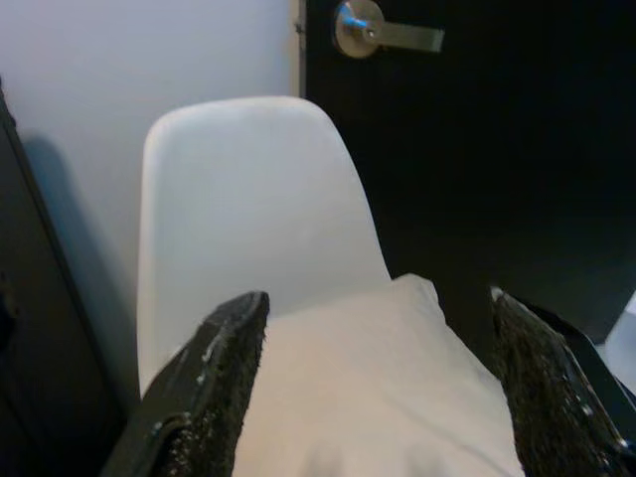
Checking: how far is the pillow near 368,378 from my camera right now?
443 mm
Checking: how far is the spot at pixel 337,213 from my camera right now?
603 mm
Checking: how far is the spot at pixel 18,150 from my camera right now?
516 mm
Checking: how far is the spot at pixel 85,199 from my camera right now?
609 mm
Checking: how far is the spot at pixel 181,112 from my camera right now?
485 mm
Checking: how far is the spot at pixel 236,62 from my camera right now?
572 mm
